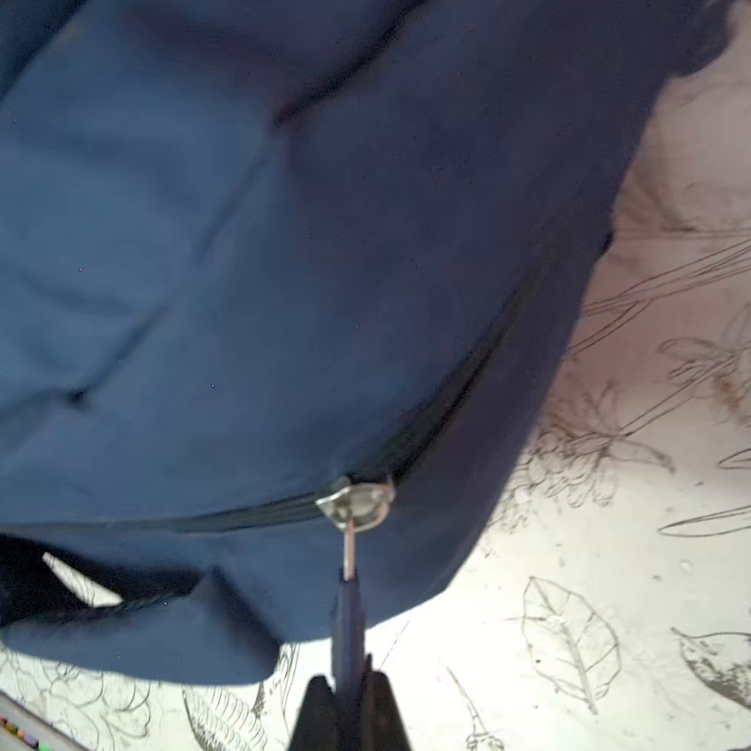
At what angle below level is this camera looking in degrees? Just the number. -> 68
